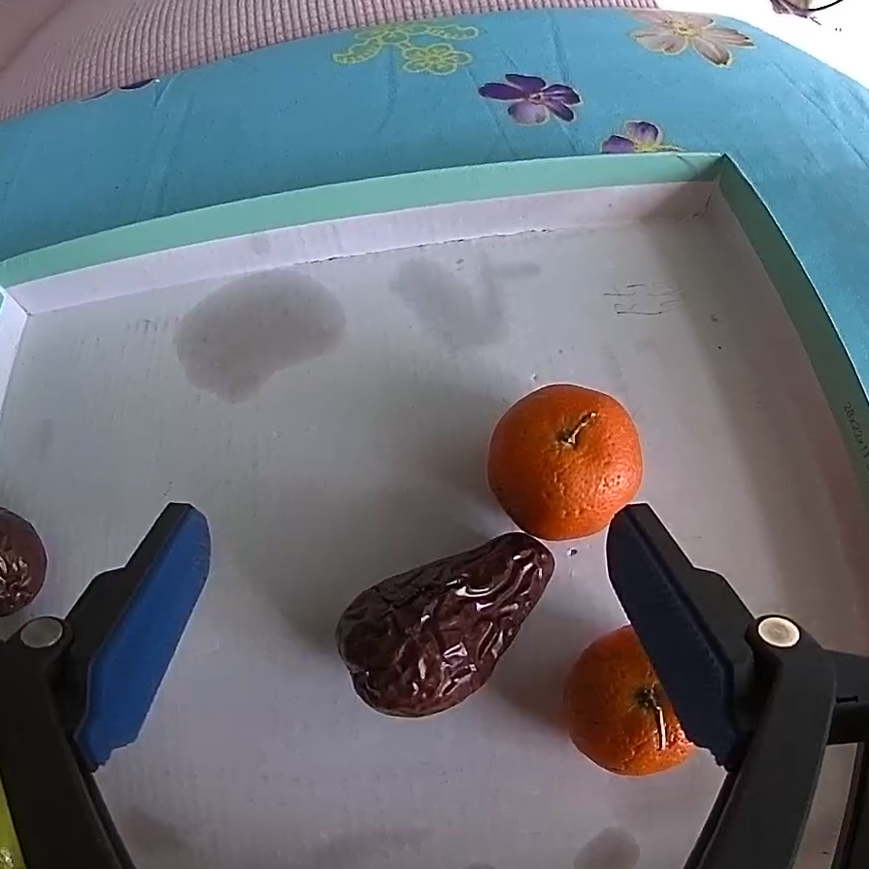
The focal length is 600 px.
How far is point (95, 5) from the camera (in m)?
0.438
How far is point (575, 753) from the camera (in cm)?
11.8
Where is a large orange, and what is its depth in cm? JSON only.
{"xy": [565, 458], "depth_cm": 12.9}
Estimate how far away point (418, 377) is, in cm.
18.1
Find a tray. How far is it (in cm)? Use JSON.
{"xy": [307, 366], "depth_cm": 18.7}
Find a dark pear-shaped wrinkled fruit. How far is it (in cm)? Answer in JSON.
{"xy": [419, 638], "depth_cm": 11.2}
